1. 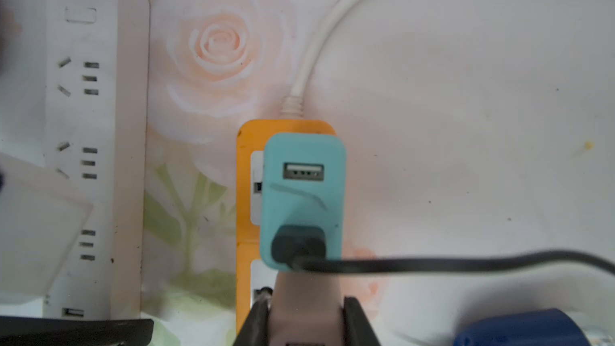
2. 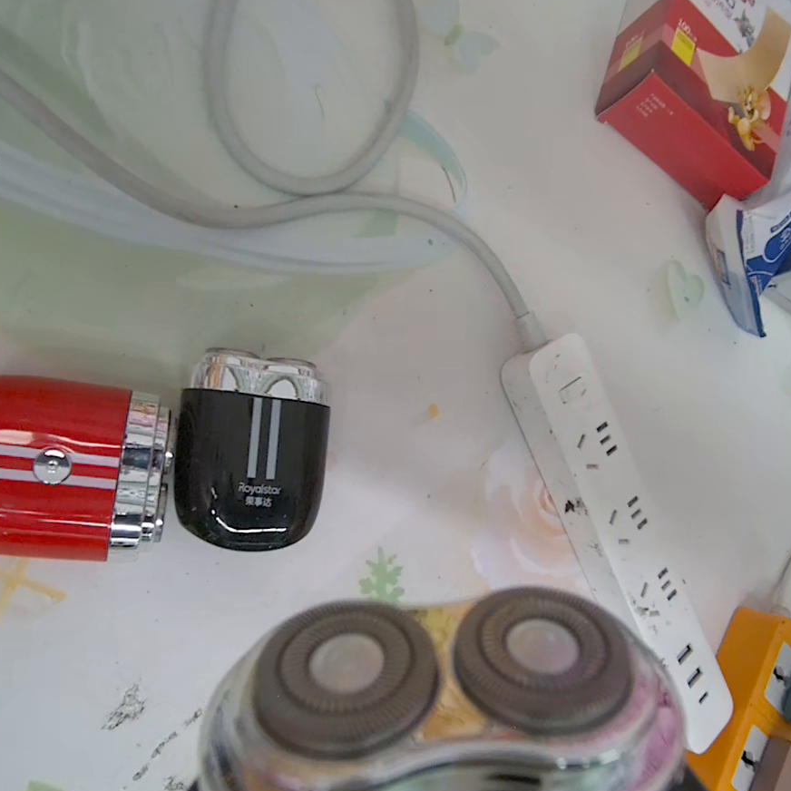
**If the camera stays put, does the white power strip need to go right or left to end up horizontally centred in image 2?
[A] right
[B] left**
B

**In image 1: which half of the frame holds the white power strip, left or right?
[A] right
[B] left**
B

